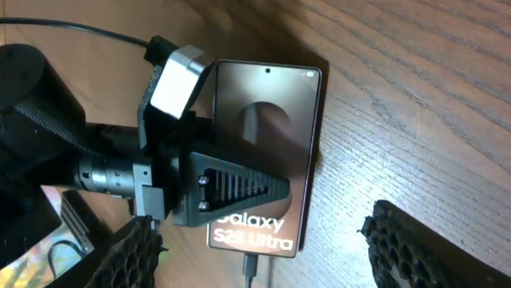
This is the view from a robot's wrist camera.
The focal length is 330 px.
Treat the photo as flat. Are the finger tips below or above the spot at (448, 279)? Above.
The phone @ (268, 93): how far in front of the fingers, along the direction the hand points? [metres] 0.156
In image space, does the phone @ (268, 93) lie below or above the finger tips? Above.
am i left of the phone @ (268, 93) Yes.
